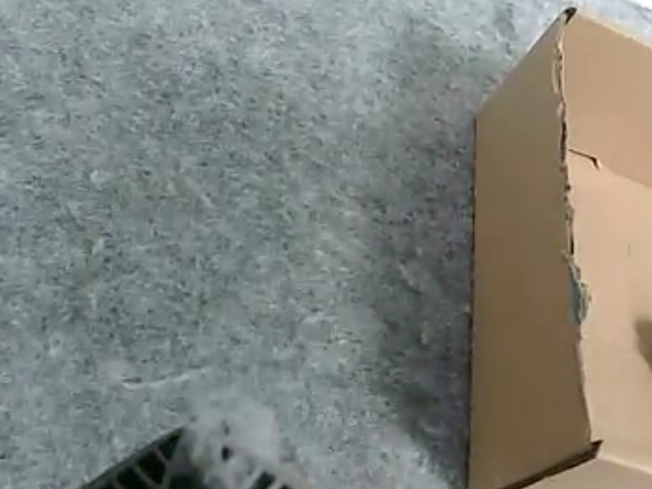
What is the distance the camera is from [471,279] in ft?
0.891

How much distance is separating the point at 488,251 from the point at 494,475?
74mm

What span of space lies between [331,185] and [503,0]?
0.460 ft

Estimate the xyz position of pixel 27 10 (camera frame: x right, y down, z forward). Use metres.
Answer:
(-0.089, -0.070, 0.252)

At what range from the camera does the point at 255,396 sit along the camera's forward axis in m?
0.217

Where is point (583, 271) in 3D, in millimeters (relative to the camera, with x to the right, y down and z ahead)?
(86, 10, 293)

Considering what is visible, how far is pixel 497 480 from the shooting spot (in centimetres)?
21.8

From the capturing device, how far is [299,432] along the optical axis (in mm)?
217

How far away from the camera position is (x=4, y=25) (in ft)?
0.805

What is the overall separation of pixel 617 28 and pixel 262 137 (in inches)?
4.53

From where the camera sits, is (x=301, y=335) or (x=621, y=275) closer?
(x=301, y=335)

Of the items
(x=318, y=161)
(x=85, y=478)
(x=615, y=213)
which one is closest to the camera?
(x=85, y=478)

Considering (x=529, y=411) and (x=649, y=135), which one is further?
(x=649, y=135)

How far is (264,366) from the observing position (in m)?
0.223

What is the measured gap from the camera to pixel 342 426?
22.3 cm

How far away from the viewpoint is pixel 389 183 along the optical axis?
0.915 ft

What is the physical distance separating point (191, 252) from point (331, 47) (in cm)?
10.6
